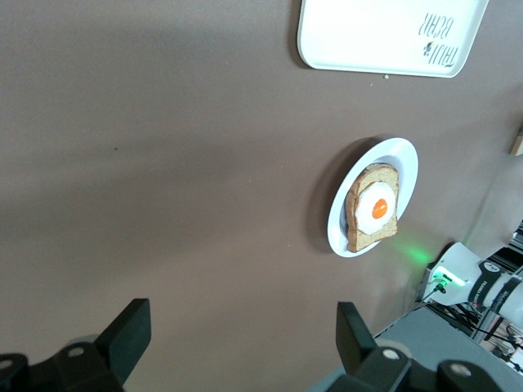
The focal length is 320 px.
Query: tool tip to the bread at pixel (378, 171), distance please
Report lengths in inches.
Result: about 16.4 inches
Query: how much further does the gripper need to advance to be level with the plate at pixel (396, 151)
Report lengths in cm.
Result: about 36.4 centimeters
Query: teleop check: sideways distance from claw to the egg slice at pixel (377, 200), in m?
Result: right 0.195 meters
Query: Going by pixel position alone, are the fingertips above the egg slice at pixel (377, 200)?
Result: no
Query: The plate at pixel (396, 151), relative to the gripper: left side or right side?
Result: right
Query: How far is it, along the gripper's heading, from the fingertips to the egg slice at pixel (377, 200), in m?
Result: about 0.359 meters
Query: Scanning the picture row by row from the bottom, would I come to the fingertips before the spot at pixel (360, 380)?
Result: no
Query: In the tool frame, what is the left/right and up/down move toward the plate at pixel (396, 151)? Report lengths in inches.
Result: right 8.9 inches and up 4.3 inches
